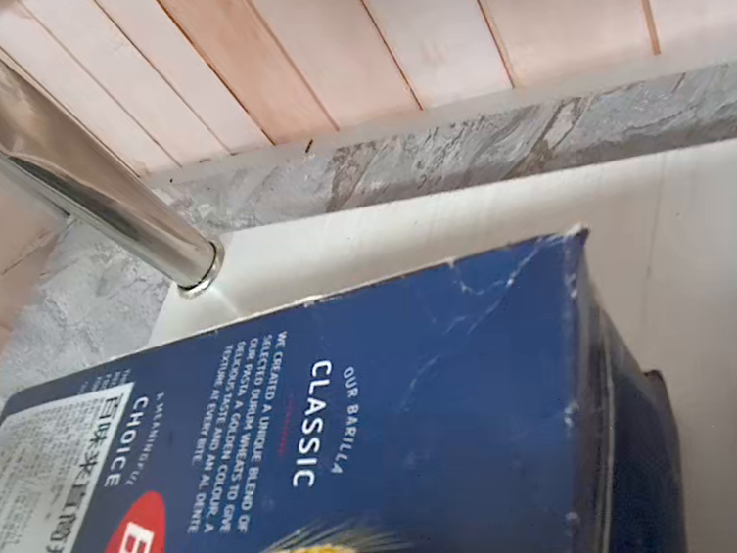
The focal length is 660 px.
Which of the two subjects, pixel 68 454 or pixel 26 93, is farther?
pixel 26 93

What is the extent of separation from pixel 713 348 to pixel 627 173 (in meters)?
0.066

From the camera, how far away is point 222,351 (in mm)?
167

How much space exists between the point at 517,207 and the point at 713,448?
10.3cm

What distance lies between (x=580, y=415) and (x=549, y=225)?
12.5 centimetres

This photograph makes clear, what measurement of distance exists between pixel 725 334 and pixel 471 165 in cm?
20.0

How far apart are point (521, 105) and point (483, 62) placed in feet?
0.155

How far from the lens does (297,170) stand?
0.447m

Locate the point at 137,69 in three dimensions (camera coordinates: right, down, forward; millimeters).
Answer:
(-176, -142, 512)

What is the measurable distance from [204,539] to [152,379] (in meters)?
0.057

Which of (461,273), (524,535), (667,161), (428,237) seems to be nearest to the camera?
(524,535)

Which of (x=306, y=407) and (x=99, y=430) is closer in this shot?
(x=306, y=407)

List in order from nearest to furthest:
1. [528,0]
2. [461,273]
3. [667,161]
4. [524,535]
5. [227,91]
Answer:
[524,535] → [461,273] → [667,161] → [528,0] → [227,91]

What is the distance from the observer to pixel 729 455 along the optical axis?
6.18 inches

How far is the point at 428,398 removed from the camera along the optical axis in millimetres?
124

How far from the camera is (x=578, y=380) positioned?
0.363 ft

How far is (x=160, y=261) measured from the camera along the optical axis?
1.017 feet

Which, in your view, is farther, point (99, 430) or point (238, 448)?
point (99, 430)

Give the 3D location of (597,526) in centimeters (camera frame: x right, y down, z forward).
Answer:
(3.5, 3.7, 10.0)

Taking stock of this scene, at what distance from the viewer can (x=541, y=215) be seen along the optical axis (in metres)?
0.228

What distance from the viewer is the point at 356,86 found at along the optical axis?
45.0cm

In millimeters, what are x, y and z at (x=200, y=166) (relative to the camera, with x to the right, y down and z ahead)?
(-142, -81, 555)

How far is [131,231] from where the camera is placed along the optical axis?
0.295m
